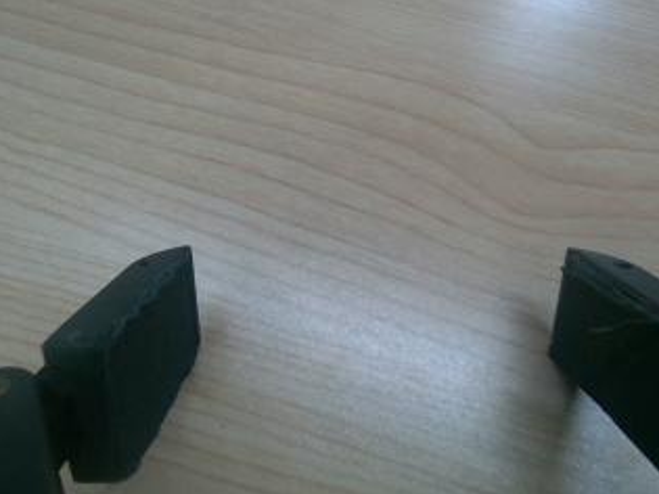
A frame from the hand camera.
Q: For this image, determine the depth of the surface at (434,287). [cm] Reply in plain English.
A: The z-distance from the camera to the surface at (434,287) is 11.1 cm.
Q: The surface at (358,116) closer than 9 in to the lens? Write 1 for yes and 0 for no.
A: 1
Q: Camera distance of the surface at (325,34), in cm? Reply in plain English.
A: Relative to the camera, the surface at (325,34) sits at a depth of 15.4 cm.
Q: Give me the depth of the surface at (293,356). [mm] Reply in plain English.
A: The distance between the lens and the surface at (293,356) is 104 mm.
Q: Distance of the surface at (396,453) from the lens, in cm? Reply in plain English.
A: The surface at (396,453) is at a depth of 9.4 cm.
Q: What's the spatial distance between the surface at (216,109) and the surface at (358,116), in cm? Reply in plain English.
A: The distance of the surface at (216,109) from the surface at (358,116) is about 4.3 cm.
